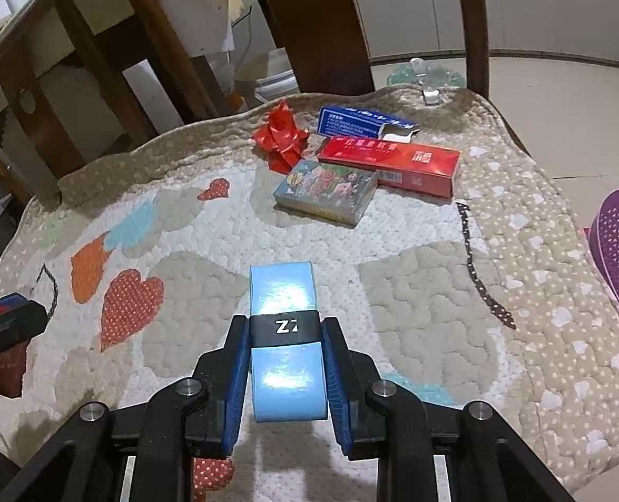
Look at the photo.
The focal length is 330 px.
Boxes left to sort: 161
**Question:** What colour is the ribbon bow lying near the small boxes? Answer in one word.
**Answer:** Red

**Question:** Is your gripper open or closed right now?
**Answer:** It is closed on a light blue object.

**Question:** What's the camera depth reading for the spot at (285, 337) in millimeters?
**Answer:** Approx. 108 mm

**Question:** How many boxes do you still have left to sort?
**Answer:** 161 boxes

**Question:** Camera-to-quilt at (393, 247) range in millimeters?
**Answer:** Approx. 255 mm

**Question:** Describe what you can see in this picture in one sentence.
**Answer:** My gripper is around a shiny light blue object with a black band, above a patterned quilted cloth with a bow and a few small boxes on it, and wooden chair parts behind.

